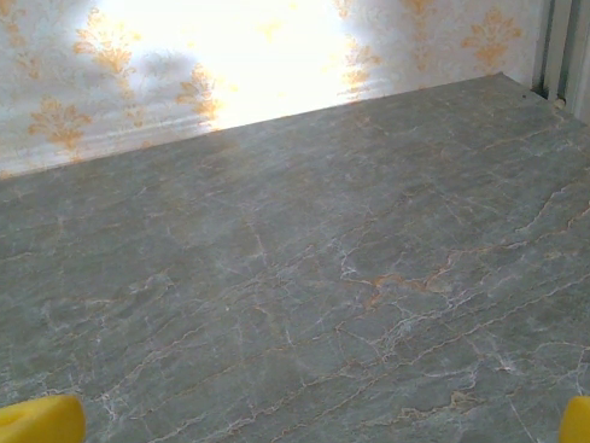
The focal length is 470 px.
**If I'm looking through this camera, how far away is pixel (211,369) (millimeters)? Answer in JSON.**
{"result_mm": 234}

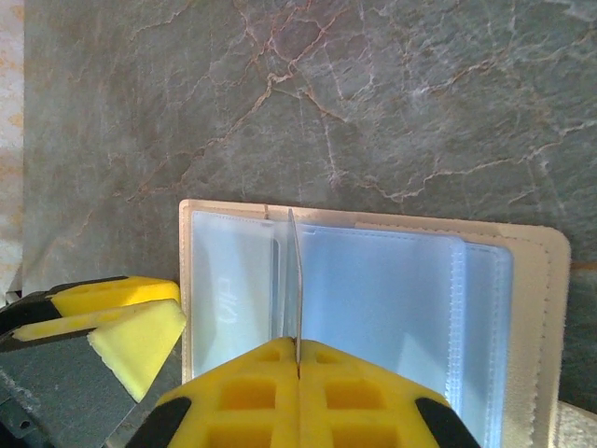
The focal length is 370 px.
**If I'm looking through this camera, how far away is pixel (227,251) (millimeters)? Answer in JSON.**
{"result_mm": 160}

